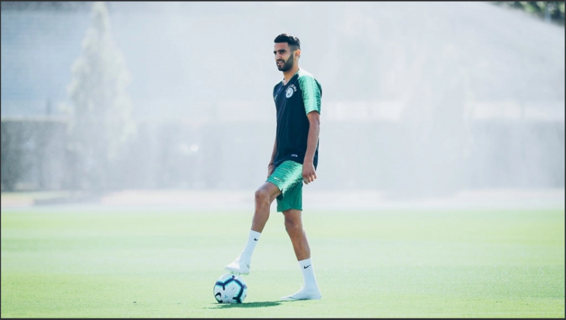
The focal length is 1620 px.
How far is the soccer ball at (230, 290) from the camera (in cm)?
1222.7
